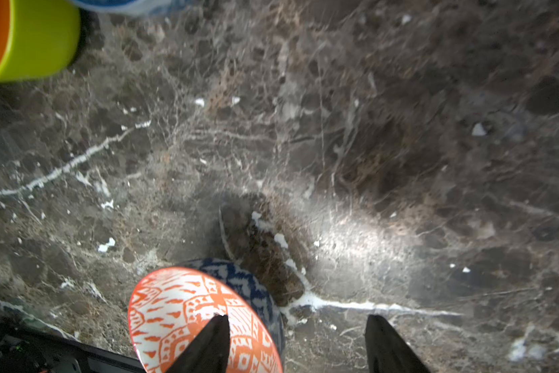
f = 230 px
Q: With depth held fixed, what translation aligns the gripper with the yellow bowl at (44, 31), in cm? Count right and up as positive.
A: [-16.3, 11.1]
Q: whats the distance gripper tips -> the blue-patterned bowl at (222, 270)
Give it in cm.
A: 6.3
Q: Forward distance along the tool axis, fingertips to the yellow bowl at (44, 31), in cm?
A: 11.0
